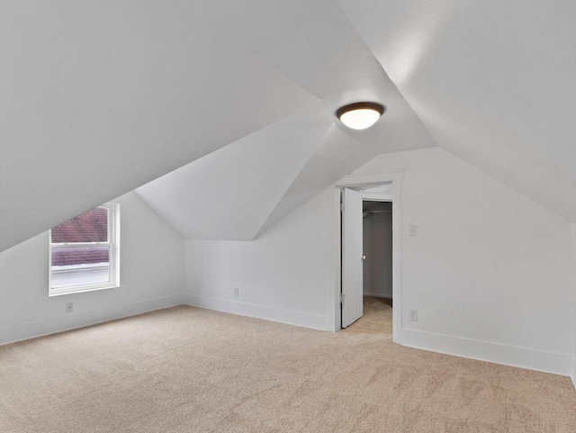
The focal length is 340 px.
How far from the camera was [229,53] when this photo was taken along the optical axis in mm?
1735

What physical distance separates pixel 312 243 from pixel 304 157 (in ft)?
4.71

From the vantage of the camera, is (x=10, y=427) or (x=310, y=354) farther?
(x=310, y=354)

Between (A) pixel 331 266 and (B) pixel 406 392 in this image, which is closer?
(B) pixel 406 392

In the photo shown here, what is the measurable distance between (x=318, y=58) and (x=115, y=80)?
3.53 ft

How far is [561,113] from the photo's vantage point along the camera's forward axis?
3.60ft

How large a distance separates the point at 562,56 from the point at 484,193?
2883 mm

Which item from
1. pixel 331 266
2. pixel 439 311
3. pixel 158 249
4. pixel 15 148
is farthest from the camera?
pixel 158 249

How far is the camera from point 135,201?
524 centimetres

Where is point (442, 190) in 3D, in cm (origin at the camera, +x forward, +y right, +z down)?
(366, 168, -28)

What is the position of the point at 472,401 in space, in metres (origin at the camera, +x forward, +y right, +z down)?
(2.53, 1.39, 1.39)

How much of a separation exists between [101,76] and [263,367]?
2.67m

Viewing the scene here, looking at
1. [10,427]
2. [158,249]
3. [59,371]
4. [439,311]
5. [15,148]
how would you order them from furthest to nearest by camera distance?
[158,249] > [439,311] > [59,371] > [10,427] > [15,148]

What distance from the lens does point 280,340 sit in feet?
12.8

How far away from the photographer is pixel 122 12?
1.35 m

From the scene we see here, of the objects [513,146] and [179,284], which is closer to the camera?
[513,146]

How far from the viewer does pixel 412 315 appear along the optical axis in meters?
3.76

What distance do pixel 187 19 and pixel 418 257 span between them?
3265mm

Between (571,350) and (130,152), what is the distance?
3966 mm

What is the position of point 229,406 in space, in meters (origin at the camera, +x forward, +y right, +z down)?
(2.46, -0.43, 1.39)

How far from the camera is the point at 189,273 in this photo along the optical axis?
584cm

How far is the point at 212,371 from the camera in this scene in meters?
3.07

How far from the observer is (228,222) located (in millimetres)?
4824
